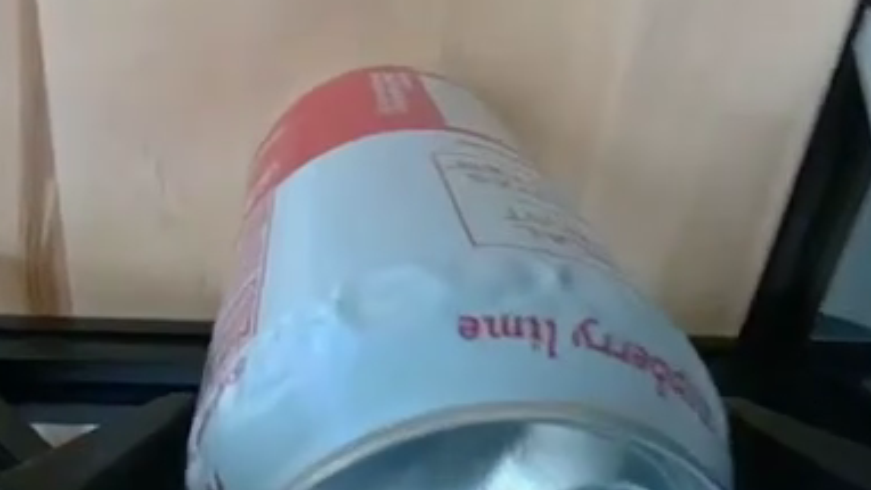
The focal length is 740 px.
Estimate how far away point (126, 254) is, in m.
0.180
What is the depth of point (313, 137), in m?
0.127
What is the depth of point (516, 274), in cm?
8.0
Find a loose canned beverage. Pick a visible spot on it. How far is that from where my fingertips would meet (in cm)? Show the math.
Where the fingertips would meet: at (458, 431), depth ~ 11.0 cm
Loose canned beverage: at (452, 411), depth ~ 6.8 cm
Ahead = object depth - fingertip depth = 6.8 - 11.0 = -4.2 cm
Right of the fingertips ~ -0.4 cm
Down from the fingertips ~ -0.9 cm
Straight-line distance = sqrt(ahead**2 + right**2 + down**2) = sqrt((-4.2)**2 + (-0.4)**2 + (-0.9)**2) = 4.3 cm
